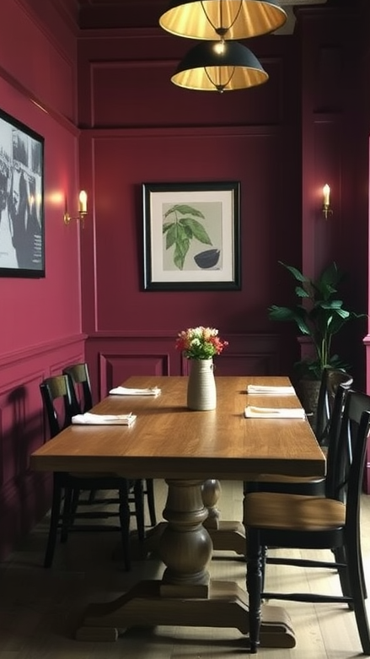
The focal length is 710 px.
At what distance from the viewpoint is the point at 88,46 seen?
5296mm

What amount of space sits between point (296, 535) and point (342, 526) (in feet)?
0.60

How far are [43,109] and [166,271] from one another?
1543 mm

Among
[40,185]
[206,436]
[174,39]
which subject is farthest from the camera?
[174,39]

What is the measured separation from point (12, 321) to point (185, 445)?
1614 mm

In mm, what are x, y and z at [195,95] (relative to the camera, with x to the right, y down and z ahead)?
(76, -1754, 5301)

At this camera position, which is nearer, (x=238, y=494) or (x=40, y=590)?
(x=40, y=590)

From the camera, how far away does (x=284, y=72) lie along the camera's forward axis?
5253mm

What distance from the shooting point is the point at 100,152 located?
5344 millimetres

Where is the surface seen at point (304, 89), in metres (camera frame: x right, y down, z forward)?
(0.86, -1.72, 5.07)

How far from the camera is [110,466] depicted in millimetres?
2425

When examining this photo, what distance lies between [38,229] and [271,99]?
2.16m

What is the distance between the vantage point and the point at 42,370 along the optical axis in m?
4.28

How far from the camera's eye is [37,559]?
3644mm

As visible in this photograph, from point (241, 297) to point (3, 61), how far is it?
248 centimetres

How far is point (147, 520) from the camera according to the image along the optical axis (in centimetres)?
427

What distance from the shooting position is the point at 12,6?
3817 mm

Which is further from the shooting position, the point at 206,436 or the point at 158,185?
the point at 158,185

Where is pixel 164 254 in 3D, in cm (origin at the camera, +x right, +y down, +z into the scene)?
(-15, -57, 537)

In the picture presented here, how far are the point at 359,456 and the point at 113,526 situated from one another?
57.7 inches

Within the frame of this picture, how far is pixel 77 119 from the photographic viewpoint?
17.3 ft

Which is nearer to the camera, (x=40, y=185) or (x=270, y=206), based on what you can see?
(x=40, y=185)

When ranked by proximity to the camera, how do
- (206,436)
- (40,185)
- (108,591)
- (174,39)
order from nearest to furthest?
(206,436)
(108,591)
(40,185)
(174,39)
